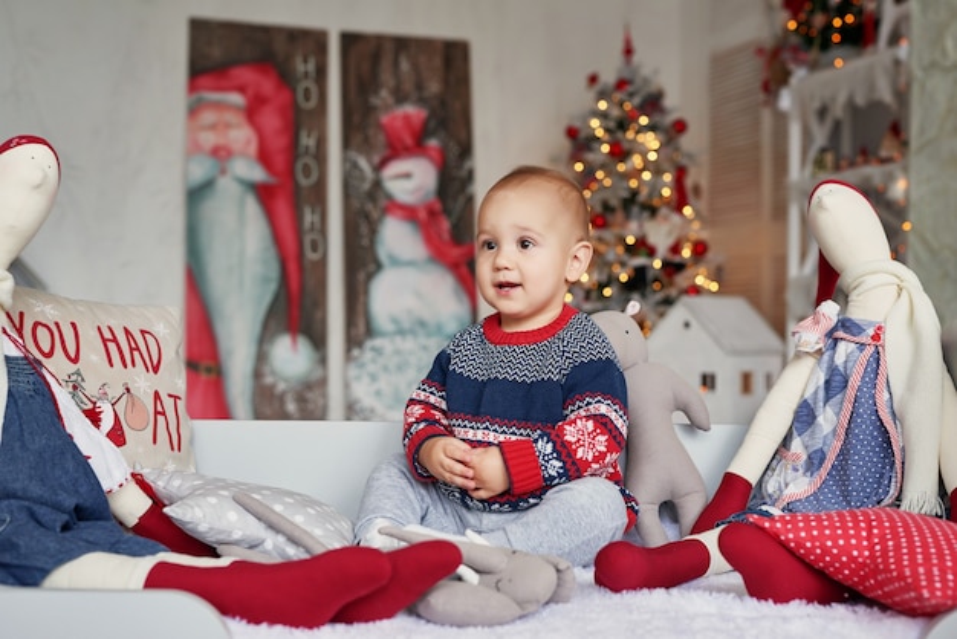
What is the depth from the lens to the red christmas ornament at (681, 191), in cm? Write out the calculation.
Opposite edges: (678, 165), (681, 211)
Physical size across the view ~ 20.6 cm
Size in the image = sqrt((681 - 678)**2 + (211 - 165)**2) = 46 px
Focal length ~ 1150 px
Depth = focal length * physical size / size in the image = 1150 * 20.6 / 46 = 515.0 cm
